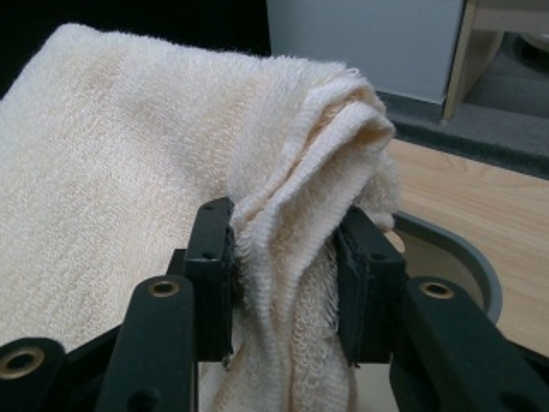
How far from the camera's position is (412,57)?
1.27 metres

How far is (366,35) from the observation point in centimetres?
128.1

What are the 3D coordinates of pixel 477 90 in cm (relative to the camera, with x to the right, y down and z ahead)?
(77.3, -44.4, 148.6)

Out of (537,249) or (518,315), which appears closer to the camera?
(518,315)

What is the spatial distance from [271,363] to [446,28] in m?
1.34

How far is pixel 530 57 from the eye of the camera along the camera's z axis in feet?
5.22

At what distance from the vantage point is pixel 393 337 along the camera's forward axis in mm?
76

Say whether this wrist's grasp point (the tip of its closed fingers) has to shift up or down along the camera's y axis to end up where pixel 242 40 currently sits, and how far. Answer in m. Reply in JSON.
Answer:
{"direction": "up", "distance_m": 0.595}

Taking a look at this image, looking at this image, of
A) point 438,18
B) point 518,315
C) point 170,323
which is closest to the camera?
point 170,323

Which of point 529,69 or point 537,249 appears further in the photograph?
point 529,69

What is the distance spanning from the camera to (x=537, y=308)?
26.3cm

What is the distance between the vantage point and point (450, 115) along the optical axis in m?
1.37

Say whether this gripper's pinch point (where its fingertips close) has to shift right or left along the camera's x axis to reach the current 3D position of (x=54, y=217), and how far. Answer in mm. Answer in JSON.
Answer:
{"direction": "left", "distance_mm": 62}

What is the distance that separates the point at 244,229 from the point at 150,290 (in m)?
0.03

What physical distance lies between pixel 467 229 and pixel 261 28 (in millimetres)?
1234

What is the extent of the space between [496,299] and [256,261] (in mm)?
148

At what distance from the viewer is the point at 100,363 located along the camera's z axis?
0.06 meters

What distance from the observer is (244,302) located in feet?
0.27

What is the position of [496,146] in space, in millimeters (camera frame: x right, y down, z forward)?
(712, -191, 1256)

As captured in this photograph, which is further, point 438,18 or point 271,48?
point 271,48

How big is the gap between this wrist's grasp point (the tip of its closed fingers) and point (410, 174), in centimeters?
29.1

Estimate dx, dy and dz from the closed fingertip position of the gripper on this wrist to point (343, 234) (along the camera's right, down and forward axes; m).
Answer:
(0.016, 0.000, -0.028)

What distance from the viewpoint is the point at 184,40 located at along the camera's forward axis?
1157 mm

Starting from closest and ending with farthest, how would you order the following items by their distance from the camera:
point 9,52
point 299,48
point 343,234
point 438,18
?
point 343,234, point 9,52, point 438,18, point 299,48

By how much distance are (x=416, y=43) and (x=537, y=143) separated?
0.50m

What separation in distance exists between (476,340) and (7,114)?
143 mm

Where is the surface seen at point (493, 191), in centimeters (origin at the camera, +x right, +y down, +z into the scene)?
(19.0, -1.3, 34.1)
